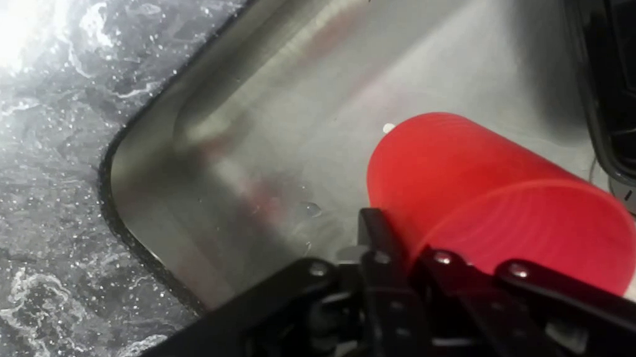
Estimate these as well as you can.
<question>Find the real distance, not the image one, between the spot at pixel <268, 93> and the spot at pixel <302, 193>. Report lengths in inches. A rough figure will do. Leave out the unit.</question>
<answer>3</answer>
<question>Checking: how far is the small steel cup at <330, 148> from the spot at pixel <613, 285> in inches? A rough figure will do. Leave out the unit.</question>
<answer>not in view</answer>
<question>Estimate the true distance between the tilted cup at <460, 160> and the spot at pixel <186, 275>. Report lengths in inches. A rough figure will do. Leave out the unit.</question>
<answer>7</answer>
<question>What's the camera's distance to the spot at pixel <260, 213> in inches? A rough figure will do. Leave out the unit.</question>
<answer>14</answer>
